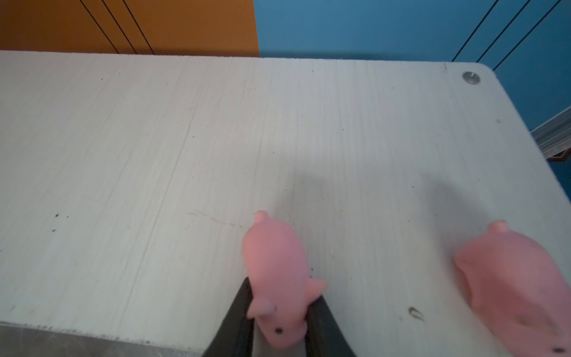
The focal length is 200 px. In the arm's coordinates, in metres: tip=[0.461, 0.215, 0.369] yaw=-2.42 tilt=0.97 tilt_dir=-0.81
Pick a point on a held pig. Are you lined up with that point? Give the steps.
Held pig: pixel (278, 278)
Spot straight below the gripper: (276, 287)
Offset right in the image ≈ 0.002 m
Offset up in the image ≈ 0.004 m
Image right, in the arm's axes = (cos(yaw), sin(yaw)) = (cos(-2.42), sin(-2.42)) = (-0.751, -0.661)
Image up, in the arm's axes = (-sin(yaw), cos(yaw)) = (0.661, -0.751)
Move = offset right × image right + offset up × image up = 0.002 × (-0.751, -0.661) + 0.004 × (0.661, -0.751) = (0.001, -0.004) m
Target = tip + move = (0.461, 0.215) + (0.001, -0.004) = (0.462, 0.211) m
Distance to move = √(0.001² + (-0.004)²) = 0.004 m
Lined up (within 0.02 m)? 0.004 < 0.02, so yes
